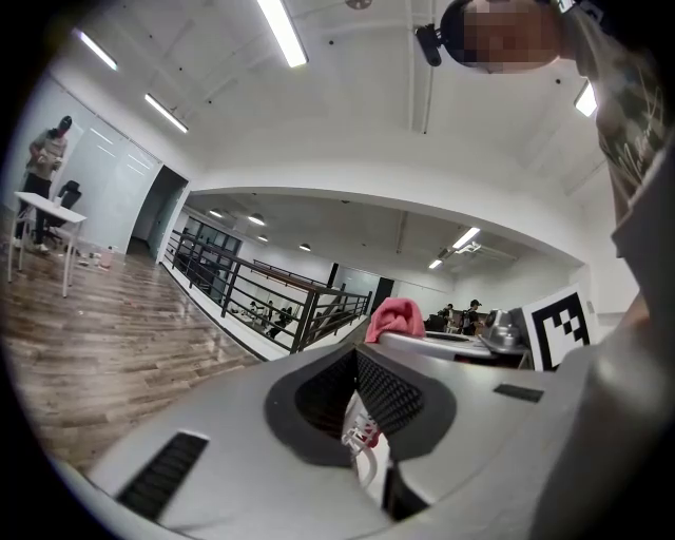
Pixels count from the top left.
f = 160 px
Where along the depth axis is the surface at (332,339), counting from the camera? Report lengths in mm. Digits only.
2675

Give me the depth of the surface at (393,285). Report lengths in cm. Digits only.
611.6

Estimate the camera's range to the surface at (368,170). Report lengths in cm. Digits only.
178.2

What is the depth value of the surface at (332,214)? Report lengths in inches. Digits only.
204.3

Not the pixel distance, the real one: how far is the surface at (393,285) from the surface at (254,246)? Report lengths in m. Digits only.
6.614

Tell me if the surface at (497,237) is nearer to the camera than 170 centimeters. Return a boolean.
false

